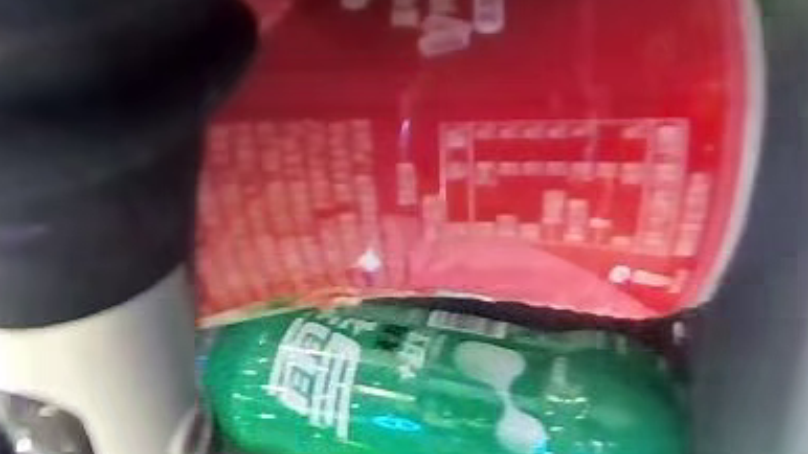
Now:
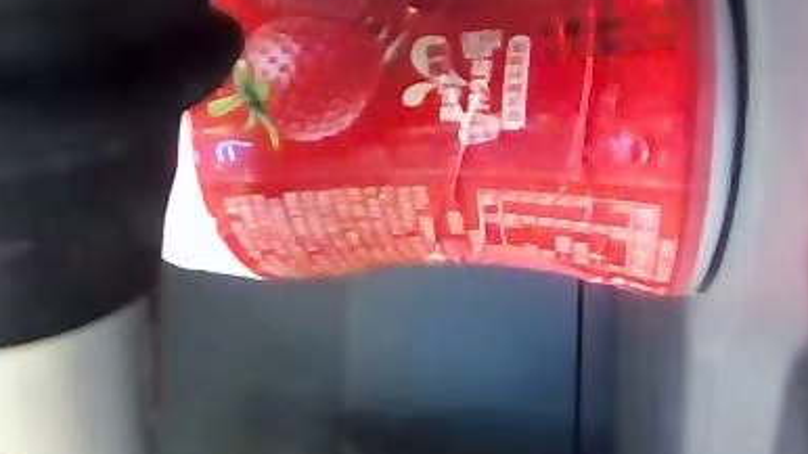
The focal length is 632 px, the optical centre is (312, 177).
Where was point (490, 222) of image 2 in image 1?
moved
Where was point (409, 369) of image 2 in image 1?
hidden
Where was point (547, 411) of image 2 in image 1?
hidden
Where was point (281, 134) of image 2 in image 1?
moved
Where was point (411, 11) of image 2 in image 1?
moved
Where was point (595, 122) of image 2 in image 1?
moved
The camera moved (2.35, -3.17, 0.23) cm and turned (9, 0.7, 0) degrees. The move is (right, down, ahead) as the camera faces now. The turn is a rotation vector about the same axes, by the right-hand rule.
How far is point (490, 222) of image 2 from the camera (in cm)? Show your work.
In image 1: it moved, so can't triangulate
Estimated depth ≈ 9.8 cm
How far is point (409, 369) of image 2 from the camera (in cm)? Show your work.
In image 1: hidden, so can't triangulate
Estimated depth ≈ 33.2 cm
